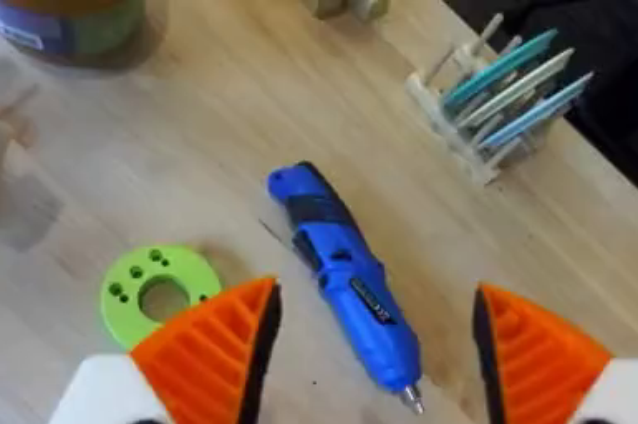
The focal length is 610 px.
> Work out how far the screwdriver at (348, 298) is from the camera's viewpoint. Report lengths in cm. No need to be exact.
Around 47 centimetres.
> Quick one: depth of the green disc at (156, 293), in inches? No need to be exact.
19 inches or so.
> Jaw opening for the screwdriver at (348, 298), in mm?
I'd estimate 51 millimetres.
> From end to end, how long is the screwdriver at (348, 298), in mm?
About 219 millimetres, I think.
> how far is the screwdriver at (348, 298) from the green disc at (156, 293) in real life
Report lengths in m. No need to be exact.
approx 0.15 metres
